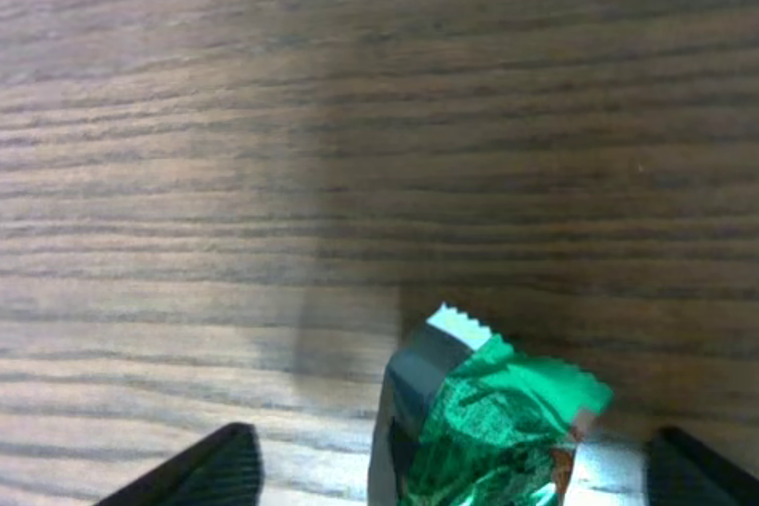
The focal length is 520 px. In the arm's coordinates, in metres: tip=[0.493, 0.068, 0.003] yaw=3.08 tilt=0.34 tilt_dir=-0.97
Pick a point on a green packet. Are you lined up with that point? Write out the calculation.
Green packet: at (490, 410)
Spot straight below the gripper: (444, 453)
Error right in the image ~ 0.010 m
Error up in the image ~ 0.016 m
Image right, in the arm's axes = (cos(yaw), sin(yaw)) = (cos(3.08), sin(3.08)) = (-0.998, 0.062)
Image up, in the arm's axes = (-sin(yaw), cos(yaw)) = (-0.062, -0.998)
Move = error right * image right + error up * image up = 0.010 * (-0.998, 0.062) + 0.016 * (-0.062, -0.998) = (-0.011, -0.015) m
Goal = tip + move = (0.493, 0.068) + (-0.011, -0.015) = (0.482, 0.053) m
Length of the move = sqrt((-0.011)**2 + (-0.015)**2) = 0.019 m
Lined up (within 0.02 m)? 0.019 < 0.02, so yes
